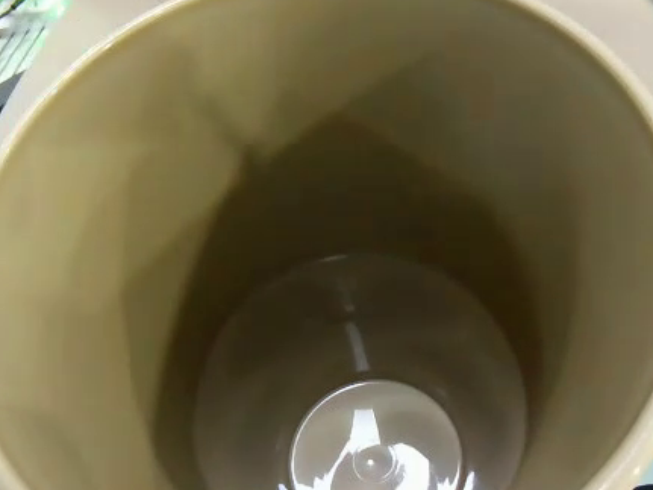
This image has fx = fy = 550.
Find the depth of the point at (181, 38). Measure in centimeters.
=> 11 cm.
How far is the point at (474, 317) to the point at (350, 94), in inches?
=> 3 in.
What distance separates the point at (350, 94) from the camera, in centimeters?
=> 12 cm.
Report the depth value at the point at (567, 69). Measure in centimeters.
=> 9 cm.
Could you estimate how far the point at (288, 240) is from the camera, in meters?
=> 0.15 m.
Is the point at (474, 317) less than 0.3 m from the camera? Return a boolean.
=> True
